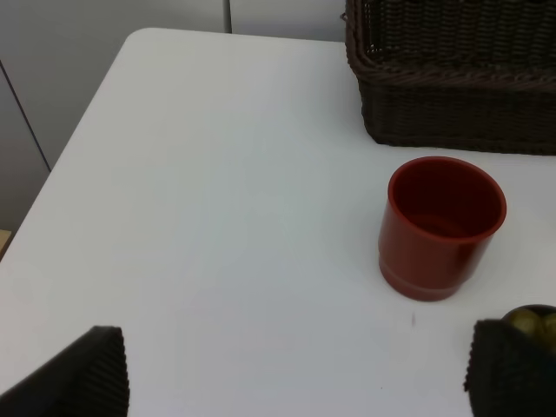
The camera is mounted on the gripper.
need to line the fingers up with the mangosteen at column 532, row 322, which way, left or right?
Right.
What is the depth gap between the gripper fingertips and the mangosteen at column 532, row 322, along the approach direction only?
About 0.185 m.
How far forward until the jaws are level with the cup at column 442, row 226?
About 0.292 m.
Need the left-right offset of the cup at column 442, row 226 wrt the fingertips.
0.130 m to the right.
